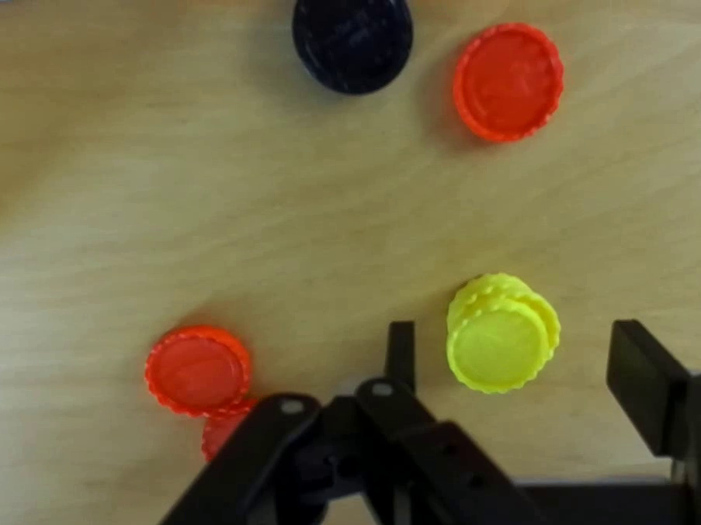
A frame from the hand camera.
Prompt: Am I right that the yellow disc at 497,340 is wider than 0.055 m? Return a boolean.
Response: False

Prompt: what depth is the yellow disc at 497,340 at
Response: About 17.8 cm

